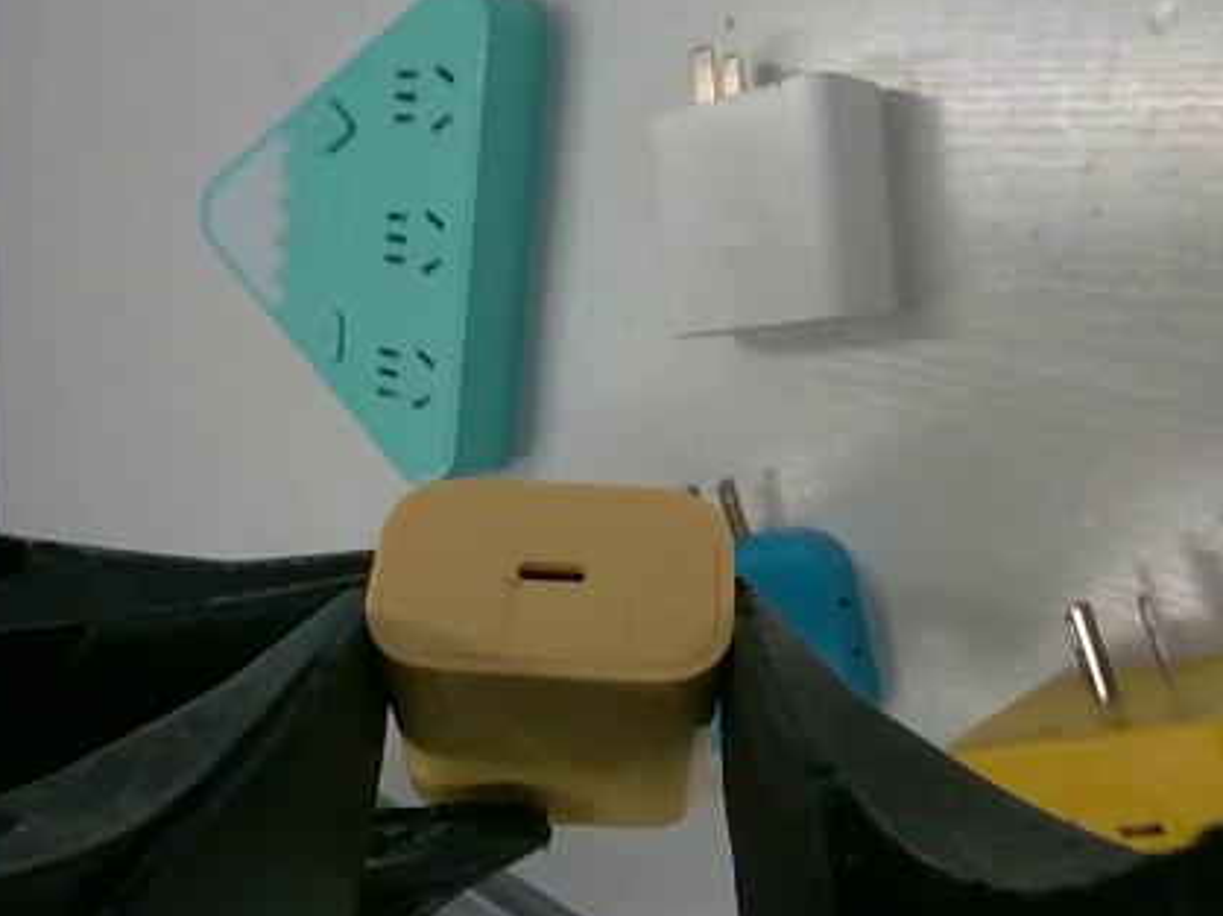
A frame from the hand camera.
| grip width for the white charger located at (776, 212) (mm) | 57 |
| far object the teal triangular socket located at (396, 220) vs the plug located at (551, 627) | teal triangular socket |
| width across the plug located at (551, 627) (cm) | 3.9 |
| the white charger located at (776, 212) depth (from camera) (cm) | 26.6 |
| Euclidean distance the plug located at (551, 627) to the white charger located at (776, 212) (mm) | 164 |
